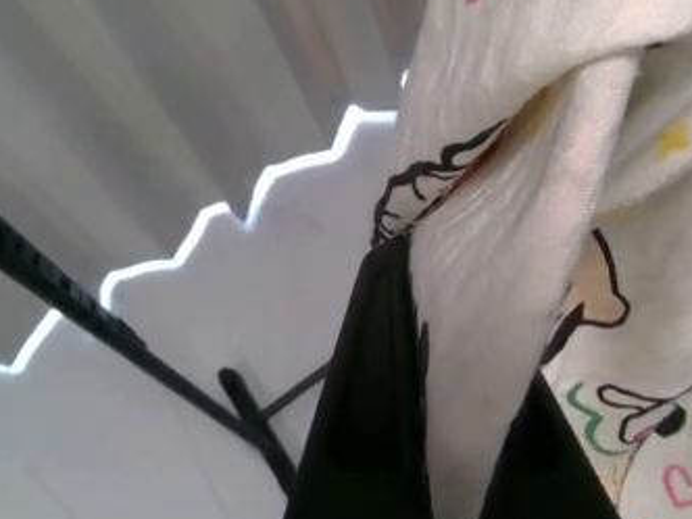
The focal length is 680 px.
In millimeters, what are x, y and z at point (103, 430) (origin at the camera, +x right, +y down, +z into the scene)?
(-475, 338, 1329)

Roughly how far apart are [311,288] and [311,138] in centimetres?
38.1

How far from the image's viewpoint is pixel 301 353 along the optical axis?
1.31 meters

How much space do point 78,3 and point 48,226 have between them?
0.47m

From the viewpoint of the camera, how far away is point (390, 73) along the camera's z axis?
1515 mm

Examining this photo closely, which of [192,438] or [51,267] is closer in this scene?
[51,267]

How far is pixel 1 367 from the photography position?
147.8 centimetres

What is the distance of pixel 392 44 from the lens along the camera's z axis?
1.49 metres

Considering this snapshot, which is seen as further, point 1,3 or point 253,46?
point 253,46

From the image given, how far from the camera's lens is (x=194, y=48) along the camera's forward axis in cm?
127.1

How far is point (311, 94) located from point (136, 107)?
0.38 meters

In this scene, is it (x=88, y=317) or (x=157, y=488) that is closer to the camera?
(x=88, y=317)

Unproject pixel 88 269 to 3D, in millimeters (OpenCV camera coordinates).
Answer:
(-555, 25, 1478)

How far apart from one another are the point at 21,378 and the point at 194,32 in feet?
2.67

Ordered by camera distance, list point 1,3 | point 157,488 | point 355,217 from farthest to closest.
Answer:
point 355,217
point 157,488
point 1,3

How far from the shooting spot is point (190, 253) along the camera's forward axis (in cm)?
151.6

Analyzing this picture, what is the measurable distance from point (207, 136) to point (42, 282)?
0.79 meters

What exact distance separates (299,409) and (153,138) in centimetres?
60.4

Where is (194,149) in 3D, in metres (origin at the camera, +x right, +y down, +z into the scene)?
(-0.309, -0.226, 1.413)

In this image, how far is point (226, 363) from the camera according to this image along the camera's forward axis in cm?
133.9

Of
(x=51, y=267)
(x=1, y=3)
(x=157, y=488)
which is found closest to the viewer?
(x=51, y=267)

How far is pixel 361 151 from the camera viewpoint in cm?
153.7

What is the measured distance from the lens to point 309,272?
1.40 meters
